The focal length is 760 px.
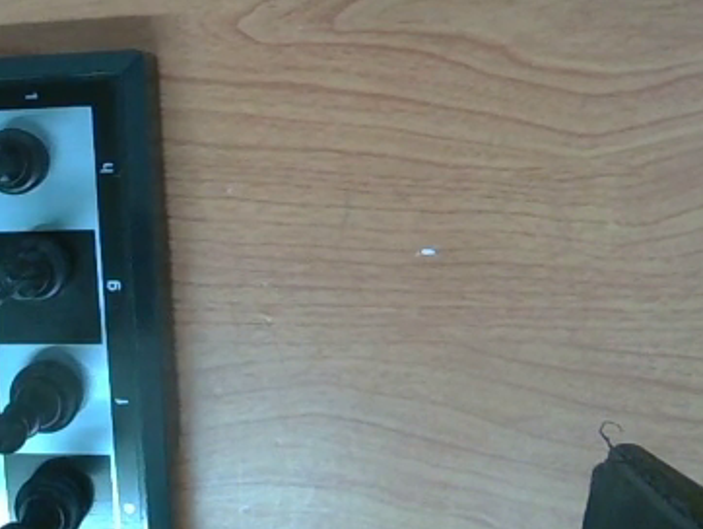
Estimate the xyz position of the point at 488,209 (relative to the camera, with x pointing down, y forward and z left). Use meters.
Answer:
(-0.015, 0.213, -0.037)

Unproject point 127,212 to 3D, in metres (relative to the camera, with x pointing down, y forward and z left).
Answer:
(-0.014, 0.198, 0.060)

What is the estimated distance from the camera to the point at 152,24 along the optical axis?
0.204m

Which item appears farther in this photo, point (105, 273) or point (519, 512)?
point (519, 512)

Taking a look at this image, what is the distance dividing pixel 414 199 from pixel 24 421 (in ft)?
0.383

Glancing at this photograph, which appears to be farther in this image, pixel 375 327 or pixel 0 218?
pixel 375 327

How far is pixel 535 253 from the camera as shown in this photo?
0.215 meters

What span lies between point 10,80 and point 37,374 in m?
0.079

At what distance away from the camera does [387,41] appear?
20.4 cm

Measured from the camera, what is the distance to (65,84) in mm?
191

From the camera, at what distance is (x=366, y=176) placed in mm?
211

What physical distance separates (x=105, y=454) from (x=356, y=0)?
0.467 feet

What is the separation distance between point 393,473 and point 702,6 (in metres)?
0.152

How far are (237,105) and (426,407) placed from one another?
3.96 inches

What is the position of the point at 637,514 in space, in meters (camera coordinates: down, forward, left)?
(0.026, 0.083, -0.029)

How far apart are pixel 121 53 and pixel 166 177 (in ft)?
0.122

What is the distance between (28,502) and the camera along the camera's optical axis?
0.201 metres

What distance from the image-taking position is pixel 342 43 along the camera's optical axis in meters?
0.205

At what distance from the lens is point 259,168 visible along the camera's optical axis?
21.1 centimetres

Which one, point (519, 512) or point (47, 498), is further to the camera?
point (519, 512)

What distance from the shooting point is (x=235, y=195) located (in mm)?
212
